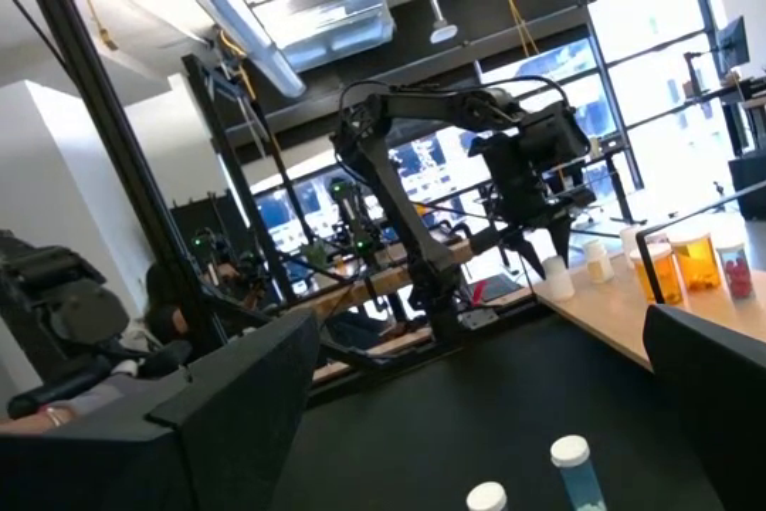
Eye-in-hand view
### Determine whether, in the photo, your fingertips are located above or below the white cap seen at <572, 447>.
In the photo, the fingertips are above the white cap seen at <572, 447>.

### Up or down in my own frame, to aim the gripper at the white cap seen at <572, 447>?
In the gripper's own frame, pointing straight at the white cap seen at <572, 447> requires the gripper to move down.

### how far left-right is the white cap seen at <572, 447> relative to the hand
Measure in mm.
The horizontal offset in the image from the tool tip to the white cap seen at <572, 447> is 77 millimeters to the right.

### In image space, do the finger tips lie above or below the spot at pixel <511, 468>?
The finger tips appear above the spot at pixel <511, 468> in the 2D image.

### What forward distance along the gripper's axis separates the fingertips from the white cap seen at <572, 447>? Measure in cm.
The remaining forward travel before the fingers are even with the white cap seen at <572, 447> is 16.2 centimeters.

